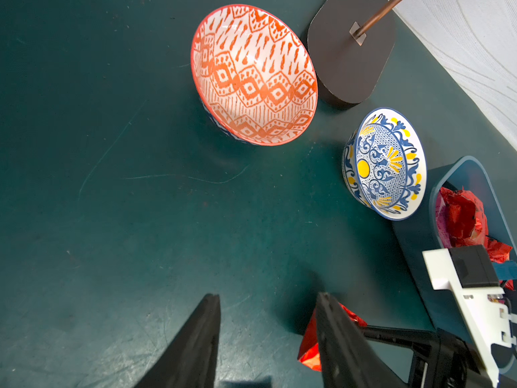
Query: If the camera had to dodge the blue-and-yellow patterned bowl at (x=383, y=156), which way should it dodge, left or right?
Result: left
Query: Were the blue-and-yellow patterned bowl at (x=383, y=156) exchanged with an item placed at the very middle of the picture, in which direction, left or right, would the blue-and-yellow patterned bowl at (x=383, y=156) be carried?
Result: left
